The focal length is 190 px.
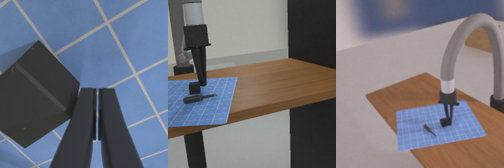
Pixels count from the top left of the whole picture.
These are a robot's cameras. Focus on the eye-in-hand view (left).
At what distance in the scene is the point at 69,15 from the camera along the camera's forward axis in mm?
90

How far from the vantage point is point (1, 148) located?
137mm

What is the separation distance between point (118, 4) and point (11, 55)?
0.06m

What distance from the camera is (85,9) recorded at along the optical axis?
8.8cm

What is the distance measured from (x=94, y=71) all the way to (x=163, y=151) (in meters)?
0.08

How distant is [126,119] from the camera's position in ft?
0.39

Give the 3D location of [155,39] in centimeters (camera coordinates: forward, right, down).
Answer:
(9.2, 3.6, -2.2)

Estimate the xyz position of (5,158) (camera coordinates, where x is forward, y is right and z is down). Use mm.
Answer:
(142, -58, 55)

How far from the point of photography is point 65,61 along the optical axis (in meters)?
0.10

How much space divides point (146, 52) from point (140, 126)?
5.0cm

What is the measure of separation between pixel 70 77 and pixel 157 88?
50 mm

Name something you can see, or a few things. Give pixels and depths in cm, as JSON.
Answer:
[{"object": "block", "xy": [29, 96], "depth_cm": 7.5}]

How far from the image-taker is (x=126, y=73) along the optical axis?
0.10 metres

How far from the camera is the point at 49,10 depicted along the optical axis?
8.9 centimetres

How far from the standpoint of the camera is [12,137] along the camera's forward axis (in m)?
0.09
